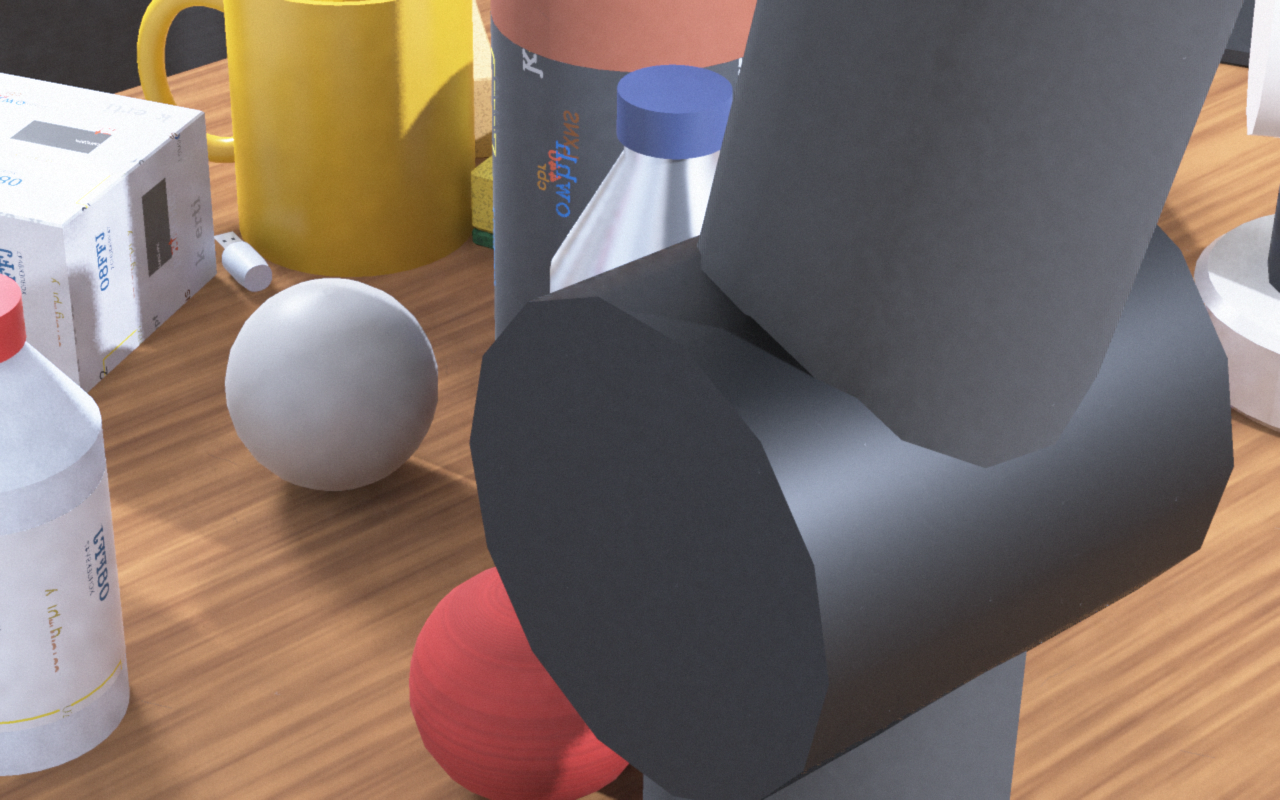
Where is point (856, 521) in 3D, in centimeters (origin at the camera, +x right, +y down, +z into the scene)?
(3.9, 2.2, 47.6)

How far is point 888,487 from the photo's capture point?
482 millimetres

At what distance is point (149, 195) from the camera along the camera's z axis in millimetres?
909

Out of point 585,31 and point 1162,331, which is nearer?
point 1162,331

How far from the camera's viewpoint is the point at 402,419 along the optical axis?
819mm

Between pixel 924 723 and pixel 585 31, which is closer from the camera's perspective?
pixel 924 723

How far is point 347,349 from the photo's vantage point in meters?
0.809

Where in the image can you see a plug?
(243, 262)

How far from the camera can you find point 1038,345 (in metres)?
0.476

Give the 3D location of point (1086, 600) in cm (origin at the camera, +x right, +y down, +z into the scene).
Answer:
(8.9, 4.0, 53.3)

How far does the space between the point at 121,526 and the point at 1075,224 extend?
447 mm

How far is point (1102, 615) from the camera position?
79.8 centimetres

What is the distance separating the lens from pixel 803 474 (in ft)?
1.551

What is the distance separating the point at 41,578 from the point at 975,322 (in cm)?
32.1

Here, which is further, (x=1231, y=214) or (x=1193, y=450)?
(x=1231, y=214)

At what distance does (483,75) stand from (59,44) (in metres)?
0.453

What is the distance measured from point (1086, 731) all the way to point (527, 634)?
0.250 metres

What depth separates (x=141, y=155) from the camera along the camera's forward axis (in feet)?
2.962
